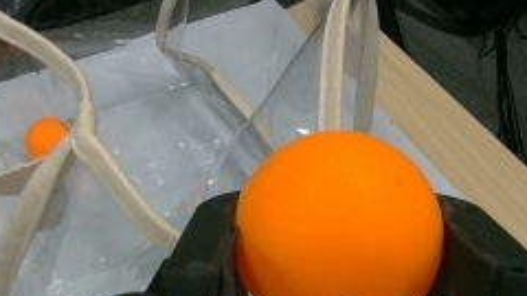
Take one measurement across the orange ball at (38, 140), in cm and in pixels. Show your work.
True size ≈ 3.1 cm
Edges: (27, 152), (58, 121)
Size in pixels = sqrt((58 - 27)^2 + (152 - 121)^2) = 44 px
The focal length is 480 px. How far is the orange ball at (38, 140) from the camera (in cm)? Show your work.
Distance from the camera = focal length * true size / size in pixels = 480 * 3.1 / 44 = 33.8 cm
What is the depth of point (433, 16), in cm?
156.1
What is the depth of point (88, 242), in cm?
34.0
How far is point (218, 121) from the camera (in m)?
0.413
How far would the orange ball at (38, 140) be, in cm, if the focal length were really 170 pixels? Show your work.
Distance from the camera = focal length * true size / size in pixels = 170 * 3.1 / 44 = 12.0 cm
